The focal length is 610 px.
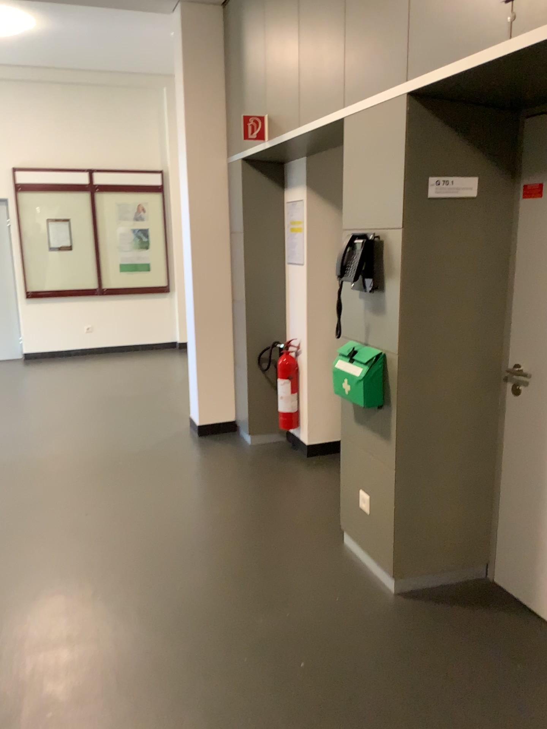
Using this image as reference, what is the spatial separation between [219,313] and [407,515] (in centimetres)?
240

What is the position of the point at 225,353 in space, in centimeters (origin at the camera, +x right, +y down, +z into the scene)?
(-36, -3, 458)

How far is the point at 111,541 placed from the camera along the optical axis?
320 centimetres

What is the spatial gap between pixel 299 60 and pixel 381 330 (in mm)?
1538

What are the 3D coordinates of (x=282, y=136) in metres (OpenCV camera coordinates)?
(0.05, -1.20, 3.32)

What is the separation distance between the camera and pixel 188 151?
4.40 m

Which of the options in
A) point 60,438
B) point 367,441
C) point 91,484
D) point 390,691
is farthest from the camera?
point 60,438

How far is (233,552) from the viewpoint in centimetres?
307

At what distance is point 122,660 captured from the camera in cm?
230

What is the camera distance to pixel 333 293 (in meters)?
3.96

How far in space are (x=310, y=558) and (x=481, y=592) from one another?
807mm

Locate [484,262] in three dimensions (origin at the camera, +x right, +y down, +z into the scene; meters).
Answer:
(0.87, -0.39, 2.48)

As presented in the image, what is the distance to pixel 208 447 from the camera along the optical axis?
15.2 feet

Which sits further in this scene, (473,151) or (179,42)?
(179,42)

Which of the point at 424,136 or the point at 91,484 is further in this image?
the point at 91,484

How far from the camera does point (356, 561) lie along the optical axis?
292cm

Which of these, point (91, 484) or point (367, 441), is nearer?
point (367, 441)

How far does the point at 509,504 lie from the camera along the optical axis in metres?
2.61

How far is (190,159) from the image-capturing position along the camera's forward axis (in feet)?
14.5

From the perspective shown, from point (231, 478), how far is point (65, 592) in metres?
1.47

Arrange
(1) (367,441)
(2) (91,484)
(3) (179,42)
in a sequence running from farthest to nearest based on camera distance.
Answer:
(3) (179,42), (2) (91,484), (1) (367,441)

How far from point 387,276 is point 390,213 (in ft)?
0.83

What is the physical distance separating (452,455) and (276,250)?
7.31 feet
